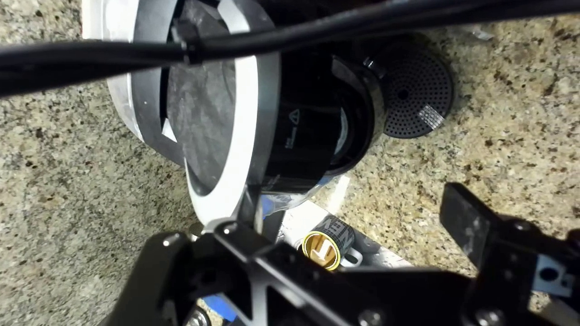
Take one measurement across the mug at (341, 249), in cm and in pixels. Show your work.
Physical span ~ 13.5 cm
Endpoints: (311, 230), (361, 262)
Span in pixels = sqrt((361 - 311)**2 + (262 - 230)**2) = 59 px
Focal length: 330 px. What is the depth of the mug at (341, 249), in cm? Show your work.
Distance = focal length * physical span / span in pixels = 330 * 13.5 / 59 = 75.5 cm
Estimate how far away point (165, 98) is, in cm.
27.9
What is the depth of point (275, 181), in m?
0.204
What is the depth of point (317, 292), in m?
0.079
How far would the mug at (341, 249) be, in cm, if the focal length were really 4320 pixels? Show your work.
Distance = focal length * physical span / span in pixels = 4320 * 13.5 / 59 = 988.5 cm
